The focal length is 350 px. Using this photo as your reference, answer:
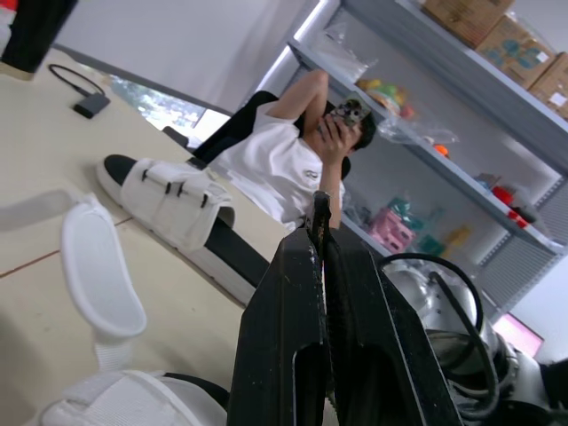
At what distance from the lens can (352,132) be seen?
0.98m

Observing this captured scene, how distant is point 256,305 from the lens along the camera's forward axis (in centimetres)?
6.8

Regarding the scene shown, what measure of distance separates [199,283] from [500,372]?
0.29 metres

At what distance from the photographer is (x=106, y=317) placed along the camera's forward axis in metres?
0.16

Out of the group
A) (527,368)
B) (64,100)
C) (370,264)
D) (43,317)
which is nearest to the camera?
(370,264)

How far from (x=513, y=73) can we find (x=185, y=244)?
1525mm

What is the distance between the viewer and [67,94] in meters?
0.51

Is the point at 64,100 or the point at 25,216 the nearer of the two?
the point at 25,216

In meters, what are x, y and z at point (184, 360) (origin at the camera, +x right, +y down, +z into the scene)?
(-0.074, 0.109, 0.256)

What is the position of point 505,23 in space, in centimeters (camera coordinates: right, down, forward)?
(85.3, -73.0, 132.4)

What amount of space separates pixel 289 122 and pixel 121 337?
107.7 cm

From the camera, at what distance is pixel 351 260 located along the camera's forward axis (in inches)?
2.95

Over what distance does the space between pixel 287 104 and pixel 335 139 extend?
0.935 feet

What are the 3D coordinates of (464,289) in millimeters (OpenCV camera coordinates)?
(145, 61, 277)

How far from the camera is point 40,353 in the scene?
19.3cm

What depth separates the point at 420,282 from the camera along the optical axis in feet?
0.89

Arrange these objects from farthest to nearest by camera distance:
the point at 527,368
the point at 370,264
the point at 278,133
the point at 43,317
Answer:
the point at 278,133 → the point at 527,368 → the point at 43,317 → the point at 370,264

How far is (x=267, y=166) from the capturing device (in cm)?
108.9

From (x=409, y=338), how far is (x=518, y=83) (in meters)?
1.66

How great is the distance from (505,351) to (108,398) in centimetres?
32.6

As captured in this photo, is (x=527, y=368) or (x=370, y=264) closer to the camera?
(x=370, y=264)

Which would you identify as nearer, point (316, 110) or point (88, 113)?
point (88, 113)

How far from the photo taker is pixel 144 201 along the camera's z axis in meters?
0.36
